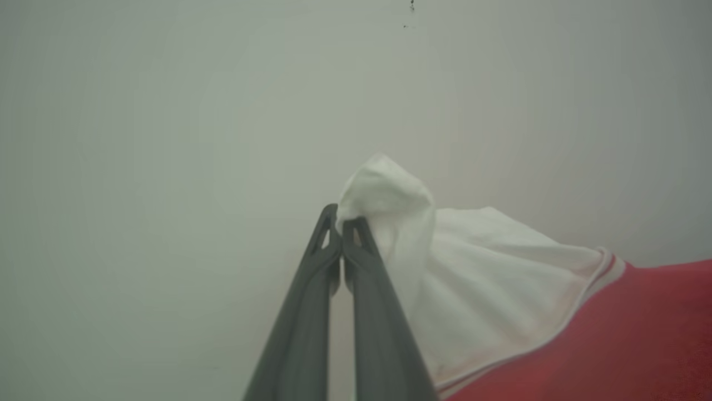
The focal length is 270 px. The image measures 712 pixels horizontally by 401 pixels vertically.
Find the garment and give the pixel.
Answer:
[490, 278]

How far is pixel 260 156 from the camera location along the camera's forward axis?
0.259 meters

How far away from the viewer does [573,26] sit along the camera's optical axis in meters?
0.346

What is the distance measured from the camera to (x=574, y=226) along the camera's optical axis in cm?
30.1

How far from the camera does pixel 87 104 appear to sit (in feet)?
0.904

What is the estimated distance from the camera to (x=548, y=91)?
293 mm

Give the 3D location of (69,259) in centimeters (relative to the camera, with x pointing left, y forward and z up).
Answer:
(28.2, 25.7, -6.9)

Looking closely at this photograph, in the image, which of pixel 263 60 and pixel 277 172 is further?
pixel 263 60

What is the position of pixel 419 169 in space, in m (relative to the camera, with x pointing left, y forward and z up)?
(-0.064, 0.270, 0.020)

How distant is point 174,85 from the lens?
0.970ft

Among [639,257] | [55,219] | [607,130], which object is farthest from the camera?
[639,257]

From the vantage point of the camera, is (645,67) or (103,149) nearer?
(103,149)

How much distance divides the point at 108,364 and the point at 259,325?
0.178 metres

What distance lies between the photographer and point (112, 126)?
0.276 metres

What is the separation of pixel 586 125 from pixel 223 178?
381 mm

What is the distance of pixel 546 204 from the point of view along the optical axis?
0.956 ft

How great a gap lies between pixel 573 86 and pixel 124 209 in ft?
1.593

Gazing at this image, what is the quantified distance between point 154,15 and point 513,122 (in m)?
0.399
